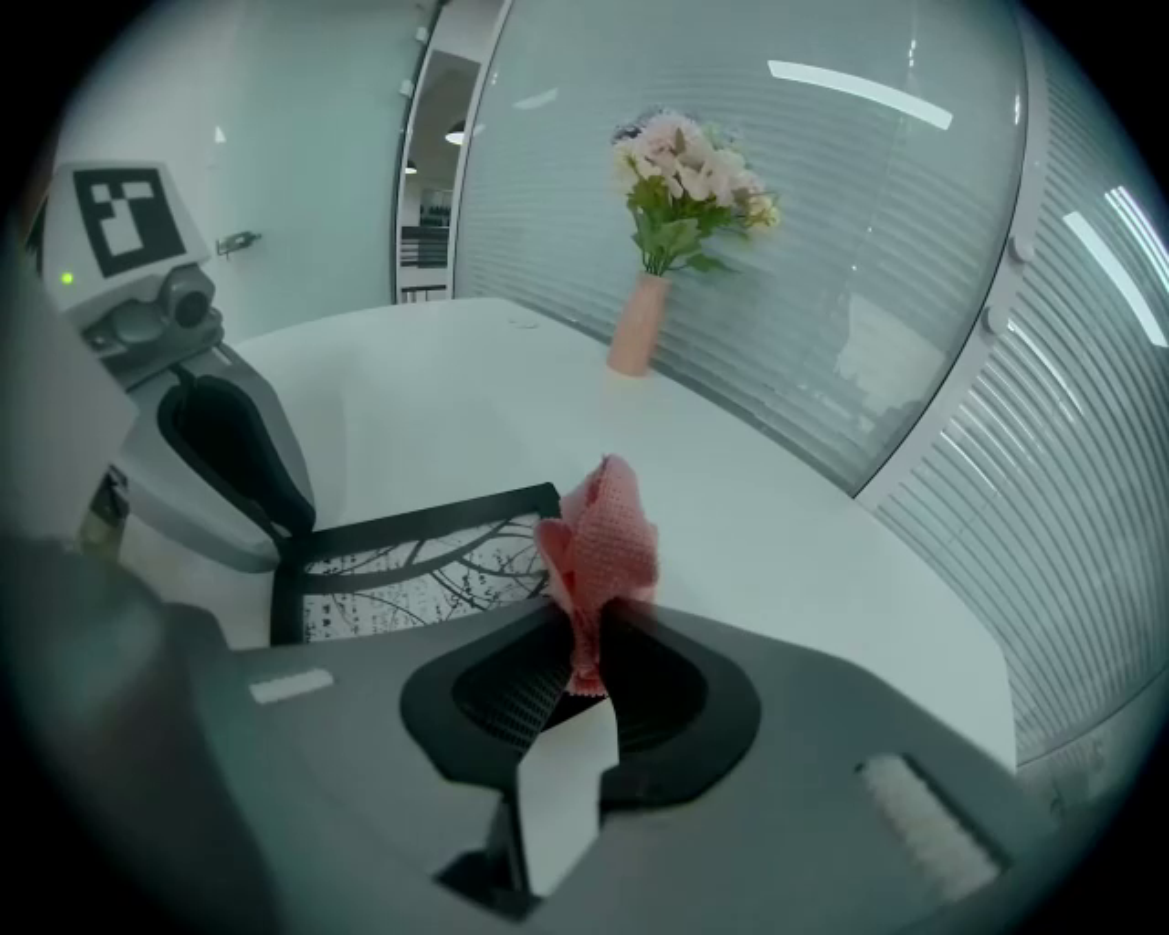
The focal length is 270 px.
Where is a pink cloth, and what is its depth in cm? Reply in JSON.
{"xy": [598, 554], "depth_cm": 10.1}
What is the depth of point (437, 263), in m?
1.519
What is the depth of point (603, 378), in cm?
32.8
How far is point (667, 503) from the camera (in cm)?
19.5
